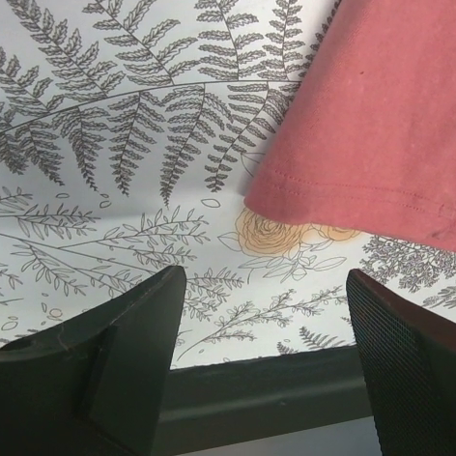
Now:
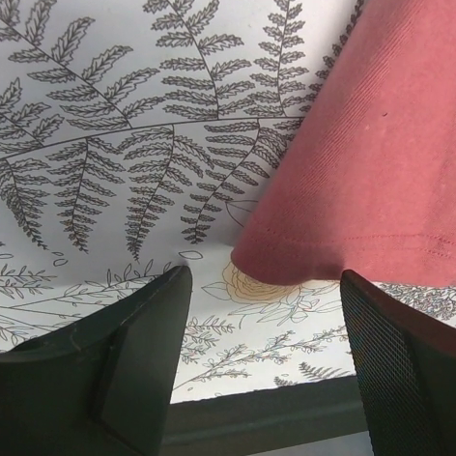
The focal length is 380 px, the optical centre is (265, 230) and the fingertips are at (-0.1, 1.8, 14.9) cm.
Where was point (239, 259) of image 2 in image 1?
[251, 201]
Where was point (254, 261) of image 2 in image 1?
[264, 200]
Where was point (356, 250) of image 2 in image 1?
[345, 197]
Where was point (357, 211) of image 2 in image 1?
[346, 159]
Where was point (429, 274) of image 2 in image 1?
[407, 226]
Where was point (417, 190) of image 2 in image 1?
[392, 148]
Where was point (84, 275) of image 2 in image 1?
[123, 218]
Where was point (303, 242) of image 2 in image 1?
[303, 184]
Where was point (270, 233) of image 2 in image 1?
[277, 174]
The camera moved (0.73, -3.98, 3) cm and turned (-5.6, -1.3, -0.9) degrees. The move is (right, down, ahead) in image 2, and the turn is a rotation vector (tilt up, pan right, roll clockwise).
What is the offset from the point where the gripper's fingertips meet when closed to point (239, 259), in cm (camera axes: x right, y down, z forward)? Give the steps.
In image 1: (251, 201)
Lens distortion: small
With the camera's turn undone = (251, 201) rotated by (5.6, 1.3, 0.9) degrees = (260, 163)
Disparity in y = 163 − 259 = -96 px
Pixels from centre = 163 − 230 = -67 px
Depth = (focal length × move down − pixels from centre × move ahead) / disparity = (380 × (-3.98) − (-67) × 3) / (-96) = (-1512.4 − (-201)) / (-96) = -1311.4 / (-96) = 13.7 cm
Right of the camera = (x − centre x) × depth / focal length = (239 − 265) × 13.7 / 380 = -0.9 cm
Down from the camera = (y − centre y) × depth / focal length = (259 − 230) × 13.7 / 380 = 1.0 cm
From the fingertips = (right, down, depth) − fingertips = (-0.9, 1.0, 13.7) − (-0.1, 1.8, 14.9) = (-0.8, -0.8, -1.2) cm
Would closing now pinch that exact spot? maybe
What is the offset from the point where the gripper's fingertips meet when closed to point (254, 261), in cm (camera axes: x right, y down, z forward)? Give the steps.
In image 1: (264, 200)
Lens distortion: small
With the camera's turn undone = (264, 200) rotated by (5.6, 1.3, 0.9) degrees = (273, 162)
Disparity in y = 162 − 261 = -99 px
Pixels from centre = 162 − 230 = -68 px
Depth = (focal length × move down − pixels from centre × move ahead) / disparity = (380 × (-3.98) − (-68) × 3) / (-99) = (-1512.4 − (-204)) / (-99) = -1308.4 / (-99) = 13.2 cm
Right of the camera = (x − centre x) × depth / focal length = (254 − 265) × 13.2 / 380 = -0.4 cm
Down from the camera = (y − centre y) × depth / focal length = (261 − 230) × 13.2 / 380 = 1.1 cm
From the fingertips = (right, down, depth) − fingertips = (-0.4, 1.1, 13.2) − (-0.1, 1.8, 14.9) = (-0.3, -0.7, -1.7) cm
Would closing now pinch that exact spot? no
